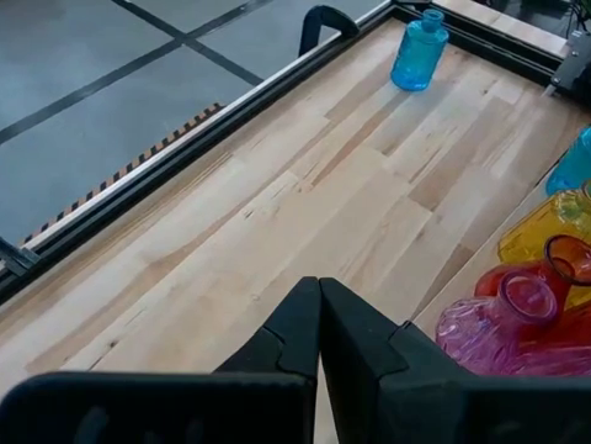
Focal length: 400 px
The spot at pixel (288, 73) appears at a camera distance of 620 millimetres.
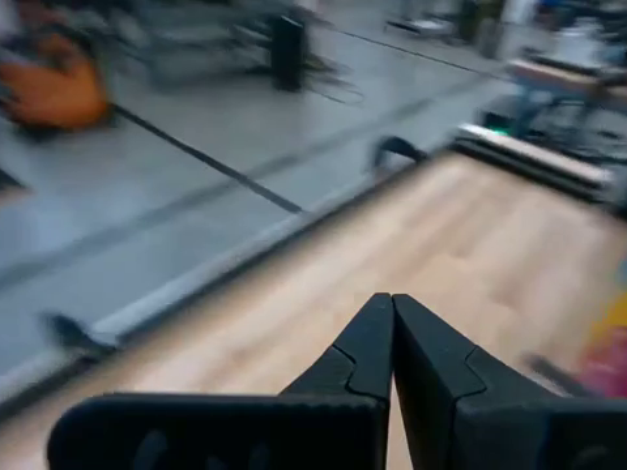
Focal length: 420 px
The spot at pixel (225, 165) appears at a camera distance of 2541 millimetres.
